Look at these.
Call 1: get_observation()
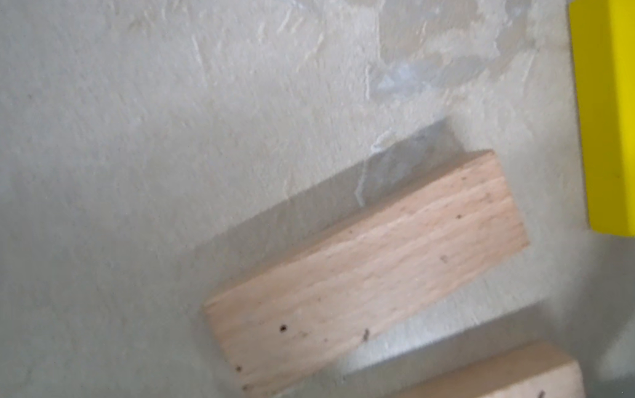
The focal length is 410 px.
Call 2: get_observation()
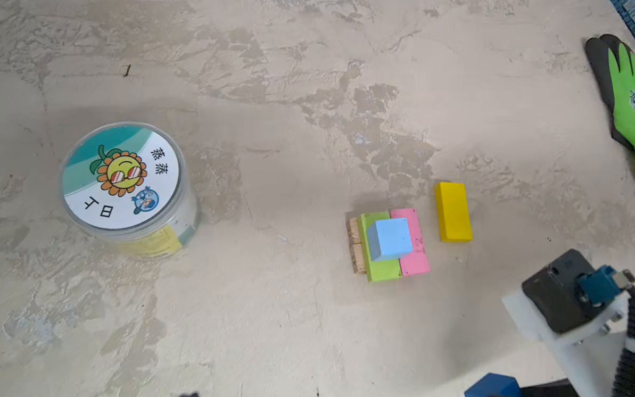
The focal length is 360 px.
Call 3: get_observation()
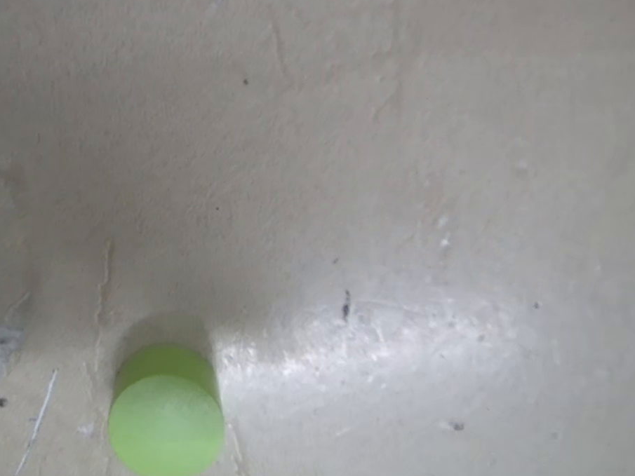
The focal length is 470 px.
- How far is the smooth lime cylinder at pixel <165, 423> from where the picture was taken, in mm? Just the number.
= 114
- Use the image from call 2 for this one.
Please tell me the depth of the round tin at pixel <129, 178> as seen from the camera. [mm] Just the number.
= 267
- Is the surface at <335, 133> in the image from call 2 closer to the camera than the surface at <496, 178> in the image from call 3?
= No.
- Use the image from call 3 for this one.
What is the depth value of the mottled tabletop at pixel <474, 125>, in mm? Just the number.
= 131
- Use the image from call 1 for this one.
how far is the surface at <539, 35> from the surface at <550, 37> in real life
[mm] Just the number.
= 3
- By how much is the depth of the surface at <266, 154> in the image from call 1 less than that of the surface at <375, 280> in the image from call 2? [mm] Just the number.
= 224
